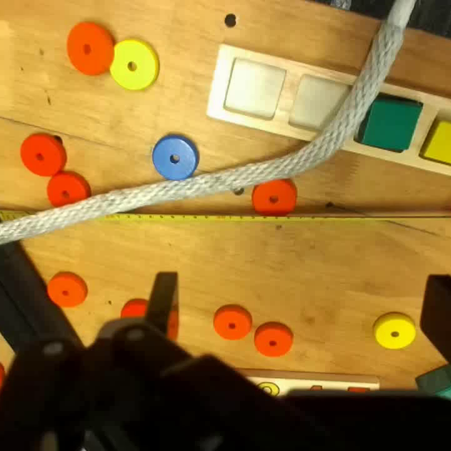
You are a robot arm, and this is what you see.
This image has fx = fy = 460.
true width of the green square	3.6 cm
